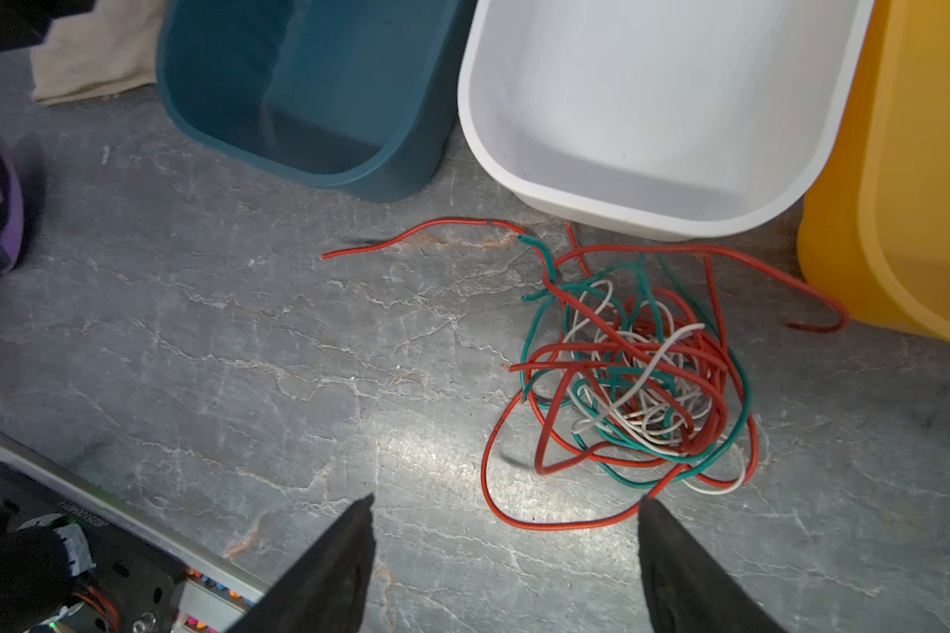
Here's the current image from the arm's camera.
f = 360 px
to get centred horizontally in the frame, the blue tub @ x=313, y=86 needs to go right.
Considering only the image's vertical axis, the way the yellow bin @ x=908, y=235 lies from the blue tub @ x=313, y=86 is down.
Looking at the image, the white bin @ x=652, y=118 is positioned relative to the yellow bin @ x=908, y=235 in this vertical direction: up.
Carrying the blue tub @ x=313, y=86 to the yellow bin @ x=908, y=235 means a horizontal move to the right in the frame.
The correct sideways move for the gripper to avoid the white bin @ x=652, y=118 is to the left.
